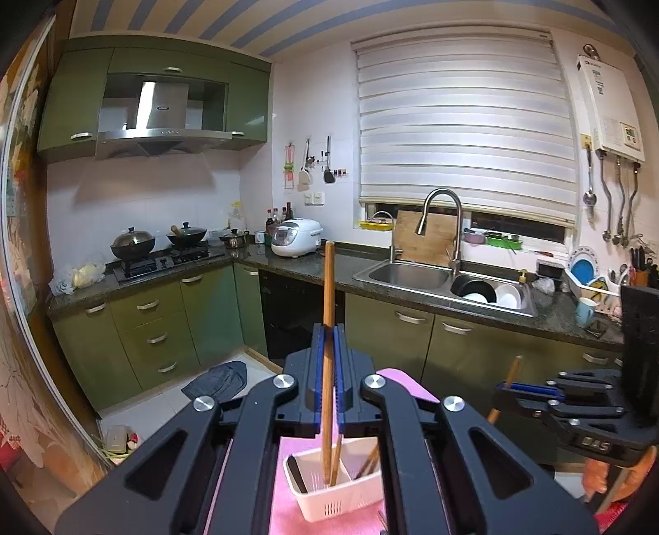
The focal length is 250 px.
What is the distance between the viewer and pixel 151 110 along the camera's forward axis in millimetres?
1096

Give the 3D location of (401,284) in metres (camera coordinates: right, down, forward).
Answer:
(0.316, 0.064, 1.050)

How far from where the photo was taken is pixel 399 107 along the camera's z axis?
4.289 feet

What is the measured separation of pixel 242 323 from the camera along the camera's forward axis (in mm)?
1746

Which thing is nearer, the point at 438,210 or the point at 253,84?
the point at 438,210

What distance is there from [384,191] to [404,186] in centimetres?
14.1

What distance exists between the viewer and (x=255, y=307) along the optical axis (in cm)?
157.2

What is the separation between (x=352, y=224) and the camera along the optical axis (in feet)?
5.427

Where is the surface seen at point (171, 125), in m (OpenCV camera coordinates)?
(-1.022, -0.953, 1.236)

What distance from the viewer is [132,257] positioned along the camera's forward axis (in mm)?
1197

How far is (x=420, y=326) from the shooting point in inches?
35.78

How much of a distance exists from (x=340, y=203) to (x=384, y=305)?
911 mm

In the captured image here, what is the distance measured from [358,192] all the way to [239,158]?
4.022 ft

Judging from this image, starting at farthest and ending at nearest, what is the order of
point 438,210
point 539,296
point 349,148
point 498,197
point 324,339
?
point 349,148
point 438,210
point 498,197
point 539,296
point 324,339

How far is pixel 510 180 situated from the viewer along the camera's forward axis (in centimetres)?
104.7

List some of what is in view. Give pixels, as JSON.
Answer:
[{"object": "wooden chopstick", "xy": [328, 288]}]

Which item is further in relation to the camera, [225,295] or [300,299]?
[225,295]

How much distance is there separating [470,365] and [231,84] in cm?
222.6
